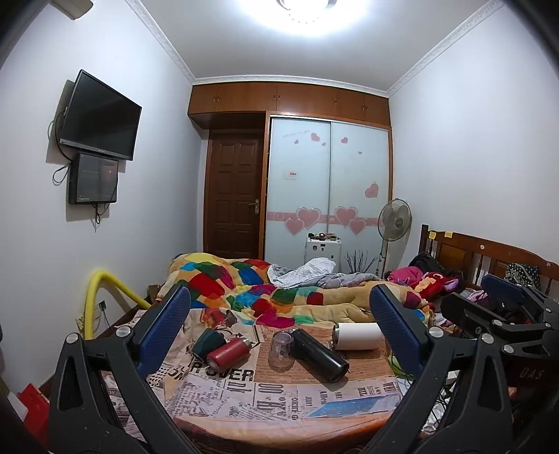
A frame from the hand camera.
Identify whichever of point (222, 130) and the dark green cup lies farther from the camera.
Between point (222, 130) and the dark green cup, the greater distance from the camera belongs to point (222, 130).

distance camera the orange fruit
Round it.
I don't see an orange fruit.

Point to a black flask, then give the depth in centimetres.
(319, 355), 46 centimeters

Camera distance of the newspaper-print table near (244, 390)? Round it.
The camera's distance to the newspaper-print table near (244, 390) comes out to 38 centimeters.

